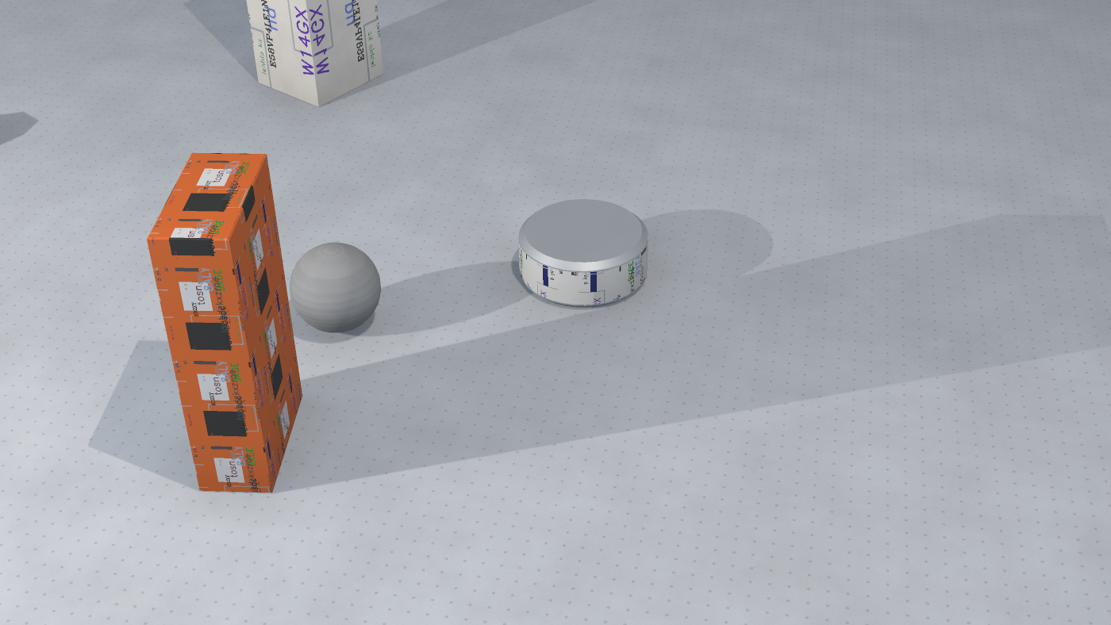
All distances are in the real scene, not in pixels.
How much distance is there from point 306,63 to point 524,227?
11.84 inches

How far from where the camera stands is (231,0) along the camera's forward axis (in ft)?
4.43

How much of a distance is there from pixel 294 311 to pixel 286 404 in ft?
0.41

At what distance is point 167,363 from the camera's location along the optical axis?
0.90m

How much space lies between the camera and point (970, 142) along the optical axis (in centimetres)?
111.5

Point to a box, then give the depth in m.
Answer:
[228, 319], 0.738 m

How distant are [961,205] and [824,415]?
26.5cm

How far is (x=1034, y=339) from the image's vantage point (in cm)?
91.1

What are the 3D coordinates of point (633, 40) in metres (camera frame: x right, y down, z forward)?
(0.068, -0.235, 1.269)

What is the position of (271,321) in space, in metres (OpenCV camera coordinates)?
(-0.155, 0.005, 0.795)

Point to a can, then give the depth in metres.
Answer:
[583,253], 0.934 metres

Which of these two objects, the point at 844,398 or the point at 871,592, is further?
the point at 844,398

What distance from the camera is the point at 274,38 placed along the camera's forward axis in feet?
3.84

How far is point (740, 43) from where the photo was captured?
1.26 m

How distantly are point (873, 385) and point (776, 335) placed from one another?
0.07 metres

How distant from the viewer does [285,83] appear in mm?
1190

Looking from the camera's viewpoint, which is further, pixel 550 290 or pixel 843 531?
pixel 550 290

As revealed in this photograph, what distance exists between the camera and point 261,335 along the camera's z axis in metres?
0.78

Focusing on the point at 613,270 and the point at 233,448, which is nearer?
the point at 233,448
